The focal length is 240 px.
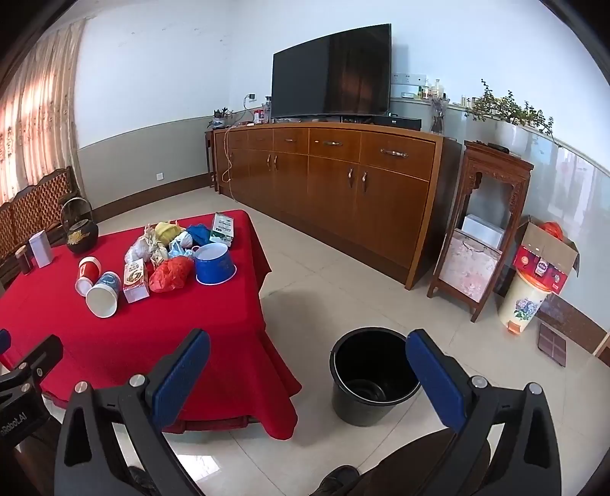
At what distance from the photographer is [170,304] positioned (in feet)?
1.200

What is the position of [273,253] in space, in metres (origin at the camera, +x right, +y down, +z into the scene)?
(-0.208, -0.055, 1.409)

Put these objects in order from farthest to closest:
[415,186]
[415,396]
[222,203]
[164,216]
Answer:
1. [222,203]
2. [164,216]
3. [415,186]
4. [415,396]

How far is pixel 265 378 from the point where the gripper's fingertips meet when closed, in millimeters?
319

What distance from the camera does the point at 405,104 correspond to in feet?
3.567

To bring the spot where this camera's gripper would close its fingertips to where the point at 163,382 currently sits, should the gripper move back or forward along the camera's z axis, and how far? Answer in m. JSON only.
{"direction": "back", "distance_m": 0.063}

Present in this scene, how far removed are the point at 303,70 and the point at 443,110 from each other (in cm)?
110.6

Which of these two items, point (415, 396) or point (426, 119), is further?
point (426, 119)

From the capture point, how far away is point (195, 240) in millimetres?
531

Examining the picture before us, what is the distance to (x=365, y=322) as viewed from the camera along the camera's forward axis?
0.946 metres

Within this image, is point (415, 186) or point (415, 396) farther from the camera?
point (415, 186)

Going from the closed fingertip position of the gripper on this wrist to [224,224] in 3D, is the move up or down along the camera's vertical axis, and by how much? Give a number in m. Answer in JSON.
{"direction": "up", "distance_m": 0.131}

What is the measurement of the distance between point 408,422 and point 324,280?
30.83 inches

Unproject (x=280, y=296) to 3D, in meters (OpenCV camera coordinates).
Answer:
(-0.127, 0.156, 1.082)

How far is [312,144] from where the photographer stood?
4.106ft

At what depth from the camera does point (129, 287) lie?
354 mm

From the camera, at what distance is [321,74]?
1260mm

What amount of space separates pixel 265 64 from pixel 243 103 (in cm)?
60.0

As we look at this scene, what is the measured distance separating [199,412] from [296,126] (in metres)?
1.483

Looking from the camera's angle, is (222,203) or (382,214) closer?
(382,214)

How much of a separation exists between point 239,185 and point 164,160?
124.4cm

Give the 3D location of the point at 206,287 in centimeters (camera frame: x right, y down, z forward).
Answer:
(-19.0, 4.7, 41.1)

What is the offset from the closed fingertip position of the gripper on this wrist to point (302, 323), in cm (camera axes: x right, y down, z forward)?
(-2.4, 21.3, 80.9)

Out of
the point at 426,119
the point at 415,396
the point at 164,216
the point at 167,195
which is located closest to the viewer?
the point at 415,396

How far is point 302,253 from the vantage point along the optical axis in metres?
1.416

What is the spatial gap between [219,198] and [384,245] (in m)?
1.913

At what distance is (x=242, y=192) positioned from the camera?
210.1 centimetres
